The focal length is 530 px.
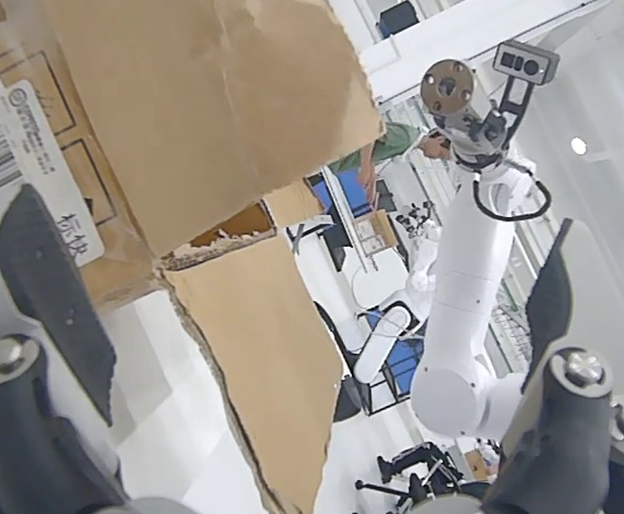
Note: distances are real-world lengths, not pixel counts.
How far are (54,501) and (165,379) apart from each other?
0.48 meters

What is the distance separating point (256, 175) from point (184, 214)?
0.123 ft

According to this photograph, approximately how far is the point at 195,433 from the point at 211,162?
43.6 cm

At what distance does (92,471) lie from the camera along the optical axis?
7.6 cm

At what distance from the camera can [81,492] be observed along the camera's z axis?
0.236 feet

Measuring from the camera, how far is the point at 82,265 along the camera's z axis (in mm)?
196

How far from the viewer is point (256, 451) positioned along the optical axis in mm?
211

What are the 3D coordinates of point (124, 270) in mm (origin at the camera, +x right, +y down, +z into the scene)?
(-70, 5, 195)

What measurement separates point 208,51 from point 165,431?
42.1 cm

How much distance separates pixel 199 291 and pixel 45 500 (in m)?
0.15

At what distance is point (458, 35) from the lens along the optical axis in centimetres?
491.5

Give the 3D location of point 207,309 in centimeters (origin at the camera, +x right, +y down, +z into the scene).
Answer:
(-4.3, 2.2, 22.0)

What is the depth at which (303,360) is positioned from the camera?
339 mm

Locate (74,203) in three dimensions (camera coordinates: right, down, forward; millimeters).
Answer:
(-90, -20, 194)

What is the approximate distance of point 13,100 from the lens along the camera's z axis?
191 mm

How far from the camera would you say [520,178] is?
0.67 m

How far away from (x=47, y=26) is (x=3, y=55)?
0.02m

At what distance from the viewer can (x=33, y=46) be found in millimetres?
189
